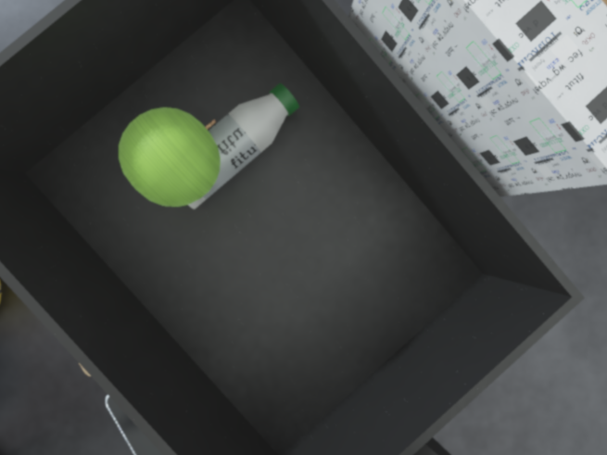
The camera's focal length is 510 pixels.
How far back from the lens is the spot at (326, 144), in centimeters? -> ~52.6 cm.
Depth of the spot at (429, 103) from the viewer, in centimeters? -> ~37.9 cm.
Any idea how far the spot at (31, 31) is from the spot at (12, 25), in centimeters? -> ~21.0 cm.
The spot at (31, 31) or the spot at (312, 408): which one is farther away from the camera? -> The spot at (312, 408).
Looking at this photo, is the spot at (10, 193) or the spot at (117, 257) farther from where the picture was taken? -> The spot at (117, 257).
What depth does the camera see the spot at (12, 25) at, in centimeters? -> ~51.7 cm.
